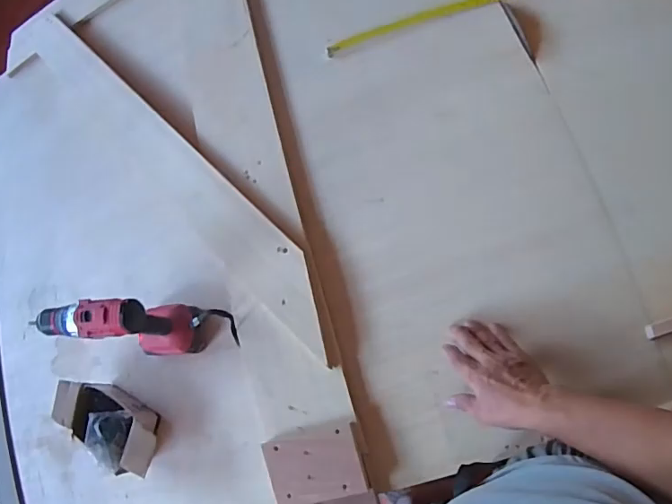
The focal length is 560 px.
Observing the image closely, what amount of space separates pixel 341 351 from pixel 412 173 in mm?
294

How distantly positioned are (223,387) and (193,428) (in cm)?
9.1

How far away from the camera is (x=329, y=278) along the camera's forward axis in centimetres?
85.3

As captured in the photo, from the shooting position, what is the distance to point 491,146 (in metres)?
0.818

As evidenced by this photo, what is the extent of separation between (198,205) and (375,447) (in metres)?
0.480

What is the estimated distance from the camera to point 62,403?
865 mm

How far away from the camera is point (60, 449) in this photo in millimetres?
960

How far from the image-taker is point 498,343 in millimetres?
709

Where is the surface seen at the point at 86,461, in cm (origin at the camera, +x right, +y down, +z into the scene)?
(-48.3, 38.9, 92.3)

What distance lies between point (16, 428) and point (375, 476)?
31.10 inches

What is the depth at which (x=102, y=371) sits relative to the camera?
3.140 ft

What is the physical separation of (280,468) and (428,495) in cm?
23.2

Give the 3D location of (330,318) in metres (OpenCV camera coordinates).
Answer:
(-0.009, 0.100, 0.831)

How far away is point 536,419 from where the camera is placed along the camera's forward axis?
0.590m

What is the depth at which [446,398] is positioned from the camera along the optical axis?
29.28 inches

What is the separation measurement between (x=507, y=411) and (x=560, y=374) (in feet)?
0.392

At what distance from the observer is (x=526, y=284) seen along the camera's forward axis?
75.7 centimetres

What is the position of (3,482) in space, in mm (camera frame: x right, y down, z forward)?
(-734, 480, 967)
